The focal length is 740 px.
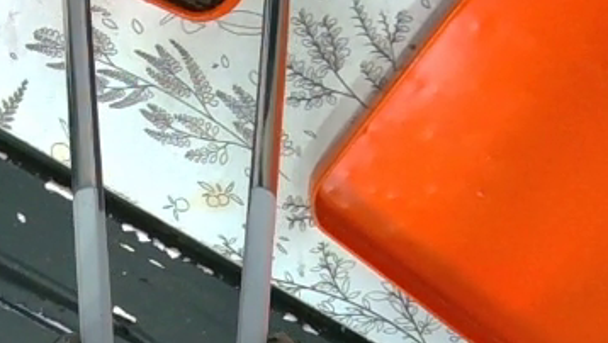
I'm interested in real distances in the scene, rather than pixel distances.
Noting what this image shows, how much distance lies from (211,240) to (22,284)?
84 mm

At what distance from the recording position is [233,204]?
0.295 m

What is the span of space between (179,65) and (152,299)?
0.100m

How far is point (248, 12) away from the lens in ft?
0.894

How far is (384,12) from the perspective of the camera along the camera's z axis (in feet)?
0.904

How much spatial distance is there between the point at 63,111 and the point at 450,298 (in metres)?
0.173

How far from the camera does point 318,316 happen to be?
31.4cm

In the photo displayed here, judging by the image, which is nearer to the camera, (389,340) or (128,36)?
(128,36)

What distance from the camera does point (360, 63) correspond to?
28.1 cm

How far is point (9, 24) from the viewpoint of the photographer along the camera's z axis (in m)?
0.268

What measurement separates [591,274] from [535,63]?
90mm

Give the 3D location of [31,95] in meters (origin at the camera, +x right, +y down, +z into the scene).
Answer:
(-0.105, -0.030, 0.276)

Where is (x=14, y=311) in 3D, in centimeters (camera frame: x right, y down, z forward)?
(-12.6, 6.0, 30.1)

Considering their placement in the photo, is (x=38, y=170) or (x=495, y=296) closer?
(x=38, y=170)

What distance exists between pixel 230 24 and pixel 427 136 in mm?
84

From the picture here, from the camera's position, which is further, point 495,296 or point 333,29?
point 495,296

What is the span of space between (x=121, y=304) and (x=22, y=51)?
4.40 inches

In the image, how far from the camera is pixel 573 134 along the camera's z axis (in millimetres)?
292

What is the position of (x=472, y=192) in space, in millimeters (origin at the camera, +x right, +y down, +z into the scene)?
(63, 9, 297)

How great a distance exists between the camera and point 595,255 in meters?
0.308

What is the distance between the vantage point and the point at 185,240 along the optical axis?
29.8 centimetres
